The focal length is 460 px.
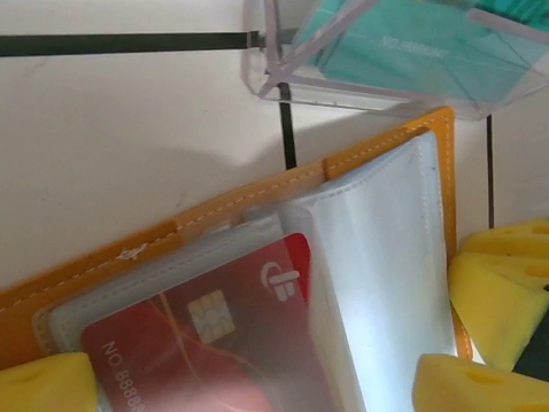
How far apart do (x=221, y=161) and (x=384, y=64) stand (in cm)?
5.0

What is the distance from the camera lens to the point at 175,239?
10.2 centimetres

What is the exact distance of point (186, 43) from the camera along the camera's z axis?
103 mm

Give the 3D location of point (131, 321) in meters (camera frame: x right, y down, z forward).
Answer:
(-0.029, 0.024, 0.091)

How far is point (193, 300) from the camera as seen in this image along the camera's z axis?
0.319 feet

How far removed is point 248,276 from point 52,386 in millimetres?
45

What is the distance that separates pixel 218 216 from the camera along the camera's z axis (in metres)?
0.109

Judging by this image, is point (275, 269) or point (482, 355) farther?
point (482, 355)

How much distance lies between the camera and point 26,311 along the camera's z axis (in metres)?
0.085

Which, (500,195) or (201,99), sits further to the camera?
(500,195)

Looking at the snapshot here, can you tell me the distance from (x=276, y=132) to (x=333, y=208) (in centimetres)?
2.5

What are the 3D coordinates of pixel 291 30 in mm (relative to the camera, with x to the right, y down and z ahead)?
(4, -42, 108)

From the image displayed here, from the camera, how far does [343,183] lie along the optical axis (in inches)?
4.82

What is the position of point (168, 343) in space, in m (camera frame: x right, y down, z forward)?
(-0.023, 0.029, 0.095)

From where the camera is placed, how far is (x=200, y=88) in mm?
106

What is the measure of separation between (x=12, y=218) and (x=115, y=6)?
1.90 inches

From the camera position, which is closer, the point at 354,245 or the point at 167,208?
the point at 167,208

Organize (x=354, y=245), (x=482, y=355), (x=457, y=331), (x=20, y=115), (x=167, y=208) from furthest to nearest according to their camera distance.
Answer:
1. (x=457, y=331)
2. (x=482, y=355)
3. (x=354, y=245)
4. (x=167, y=208)
5. (x=20, y=115)

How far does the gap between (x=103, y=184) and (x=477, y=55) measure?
0.333 ft

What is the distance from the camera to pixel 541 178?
212 mm

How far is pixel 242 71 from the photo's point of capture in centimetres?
11.3

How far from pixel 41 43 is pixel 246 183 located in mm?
55

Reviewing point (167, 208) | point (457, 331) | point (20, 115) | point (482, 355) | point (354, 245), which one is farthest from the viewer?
point (457, 331)
